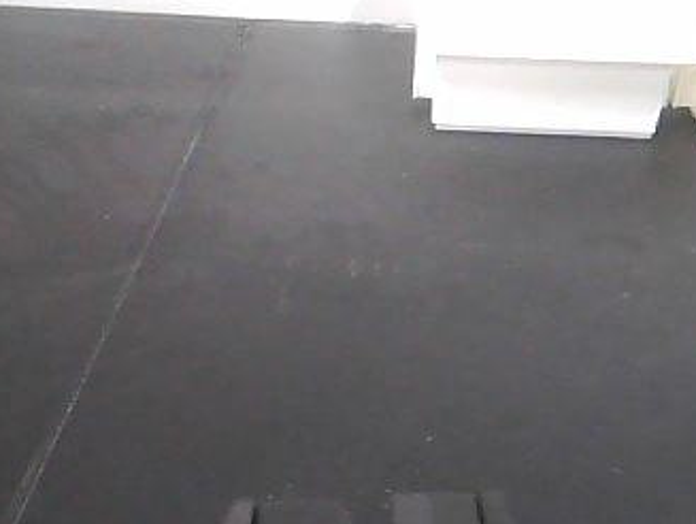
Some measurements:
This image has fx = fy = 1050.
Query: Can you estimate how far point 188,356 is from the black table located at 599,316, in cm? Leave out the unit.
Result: 17.6
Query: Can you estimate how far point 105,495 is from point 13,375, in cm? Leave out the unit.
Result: 8.1
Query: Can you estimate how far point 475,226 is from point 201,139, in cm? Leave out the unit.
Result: 17.9
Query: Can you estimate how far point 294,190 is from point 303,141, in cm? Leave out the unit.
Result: 6.5
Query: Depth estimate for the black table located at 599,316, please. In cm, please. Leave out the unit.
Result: 45.0
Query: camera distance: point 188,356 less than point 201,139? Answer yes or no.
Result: Yes.
